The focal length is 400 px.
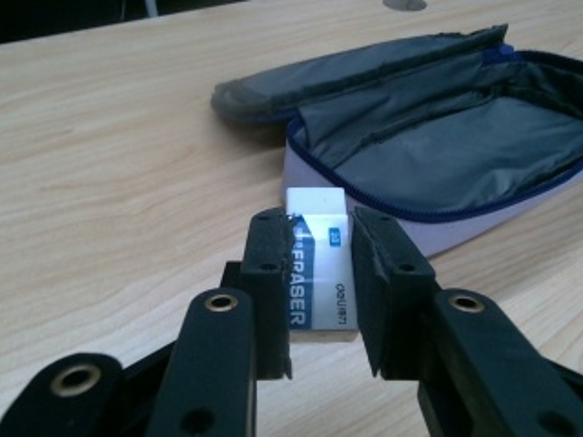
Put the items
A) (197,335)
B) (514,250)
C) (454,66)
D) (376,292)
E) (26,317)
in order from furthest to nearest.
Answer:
(454,66) > (514,250) > (26,317) > (376,292) > (197,335)

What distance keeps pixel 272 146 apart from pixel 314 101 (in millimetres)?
48

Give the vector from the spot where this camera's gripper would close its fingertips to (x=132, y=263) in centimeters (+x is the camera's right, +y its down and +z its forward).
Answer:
(-9.1, 1.7, 9.3)

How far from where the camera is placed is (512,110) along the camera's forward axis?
0.292 m

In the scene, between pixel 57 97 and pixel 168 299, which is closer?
pixel 168 299

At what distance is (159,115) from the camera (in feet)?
0.975

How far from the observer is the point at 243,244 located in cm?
21.6

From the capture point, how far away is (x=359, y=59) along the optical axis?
1.012 ft

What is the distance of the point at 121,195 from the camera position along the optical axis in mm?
239

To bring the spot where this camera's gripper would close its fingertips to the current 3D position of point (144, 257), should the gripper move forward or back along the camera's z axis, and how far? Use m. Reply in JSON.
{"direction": "forward", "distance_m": 0.095}

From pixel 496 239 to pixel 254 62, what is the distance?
0.251m

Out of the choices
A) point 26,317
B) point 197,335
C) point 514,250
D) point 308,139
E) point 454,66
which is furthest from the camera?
point 454,66

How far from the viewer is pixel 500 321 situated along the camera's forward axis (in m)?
0.066

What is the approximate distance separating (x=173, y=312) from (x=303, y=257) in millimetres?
106

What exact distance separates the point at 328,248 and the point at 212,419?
0.219 feet

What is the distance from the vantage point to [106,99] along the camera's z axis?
31.1cm

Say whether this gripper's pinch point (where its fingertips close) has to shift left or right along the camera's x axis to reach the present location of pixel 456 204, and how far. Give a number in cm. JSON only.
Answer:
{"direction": "right", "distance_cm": 8.2}

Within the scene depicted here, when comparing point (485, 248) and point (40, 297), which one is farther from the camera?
point (485, 248)

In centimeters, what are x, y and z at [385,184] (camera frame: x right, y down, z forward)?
(5.6, -2.0, 23.9)

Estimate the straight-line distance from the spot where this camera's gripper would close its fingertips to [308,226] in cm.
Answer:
0.5

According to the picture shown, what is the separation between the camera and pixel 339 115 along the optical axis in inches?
9.87

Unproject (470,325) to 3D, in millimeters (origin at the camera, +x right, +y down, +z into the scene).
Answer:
(29, 18, 66)

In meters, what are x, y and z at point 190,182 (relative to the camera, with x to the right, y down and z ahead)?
(-0.064, -0.023, 0.247)

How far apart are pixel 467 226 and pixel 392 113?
12.2 centimetres

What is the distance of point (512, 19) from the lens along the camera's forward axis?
1.409 ft

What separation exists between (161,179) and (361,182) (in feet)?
0.413

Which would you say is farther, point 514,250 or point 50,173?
point 50,173
